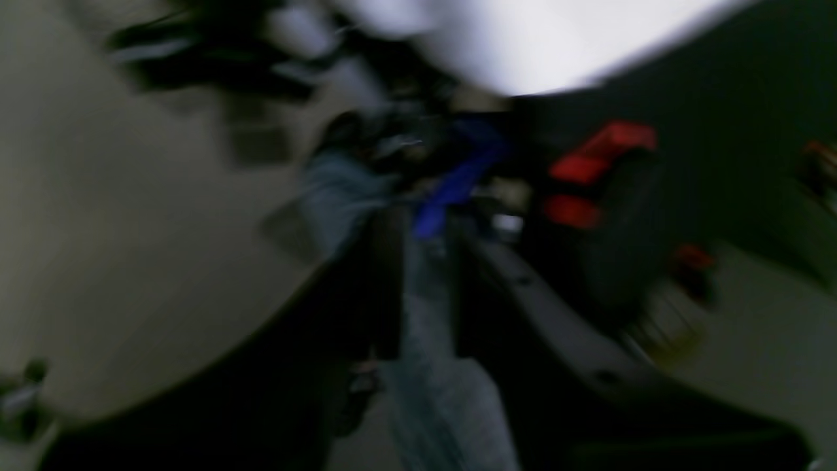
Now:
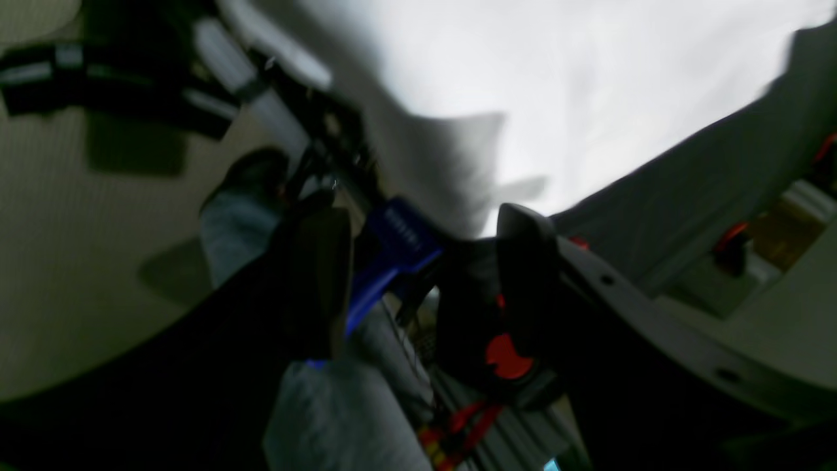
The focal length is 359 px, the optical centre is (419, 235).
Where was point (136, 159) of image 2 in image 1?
[250, 128]
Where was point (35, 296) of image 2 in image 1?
[181, 244]
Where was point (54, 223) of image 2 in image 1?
[193, 184]
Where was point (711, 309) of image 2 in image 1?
[829, 276]
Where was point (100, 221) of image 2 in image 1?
[225, 182]
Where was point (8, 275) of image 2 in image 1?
[162, 227]
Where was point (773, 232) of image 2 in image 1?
out of view
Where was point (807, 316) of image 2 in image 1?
out of view
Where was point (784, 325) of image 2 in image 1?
out of view
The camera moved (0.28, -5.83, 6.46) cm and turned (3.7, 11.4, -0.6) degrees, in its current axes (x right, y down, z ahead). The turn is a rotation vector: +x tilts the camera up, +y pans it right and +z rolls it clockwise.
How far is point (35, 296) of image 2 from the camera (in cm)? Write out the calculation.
In image 1: (181, 244)
Lens distortion: small
Without the rotation = (181, 244) rotated by (-3.7, -11.4, 0.6) degrees = (59, 268)
Parallax in y = 268 - 296 = -28 px
Pixels from centre = 268 - 235 = 33 px
Depth = (focal length · move down - pixels from centre · move ahead) / parallax = (359 · (-5.83) - 33 · 6.46) / (-28) = (-2092.97 - 213.18) / (-28) = -2306.15 / (-28) = 82.4 cm
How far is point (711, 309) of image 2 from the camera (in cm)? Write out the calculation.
In image 1: (829, 276)
Lens distortion: too large to triangulate
Depth by eye ≈ 161.9 cm
